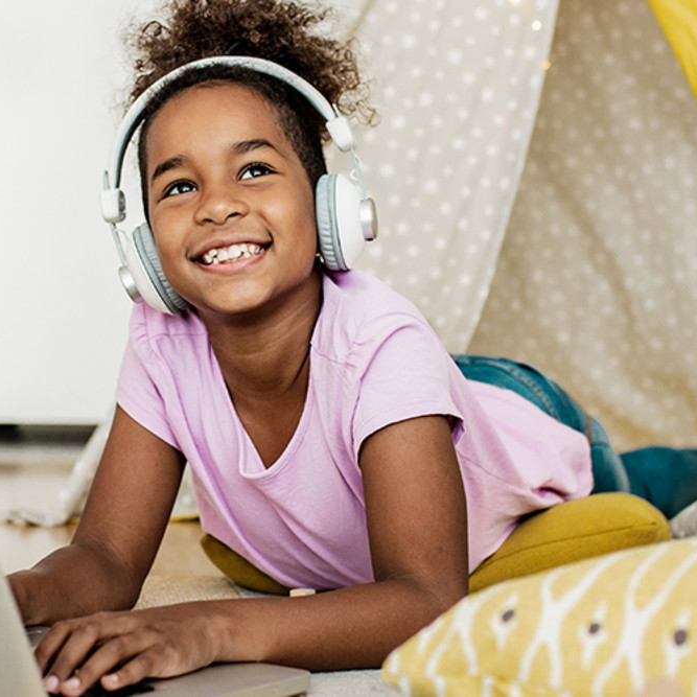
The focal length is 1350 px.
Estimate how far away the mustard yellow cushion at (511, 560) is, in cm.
111.9
